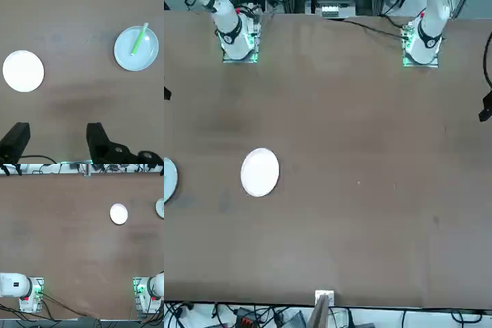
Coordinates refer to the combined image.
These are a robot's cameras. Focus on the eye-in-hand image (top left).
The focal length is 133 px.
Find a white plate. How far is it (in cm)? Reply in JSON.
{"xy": [23, 70], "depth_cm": 59.9}
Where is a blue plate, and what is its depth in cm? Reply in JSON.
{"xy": [125, 52], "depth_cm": 57.0}
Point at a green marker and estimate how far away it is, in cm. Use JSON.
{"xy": [139, 39], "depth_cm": 54.6}
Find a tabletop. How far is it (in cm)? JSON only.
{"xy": [67, 106], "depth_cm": 62.6}
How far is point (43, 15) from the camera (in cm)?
55.7
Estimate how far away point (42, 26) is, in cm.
56.6
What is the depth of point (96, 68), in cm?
59.1
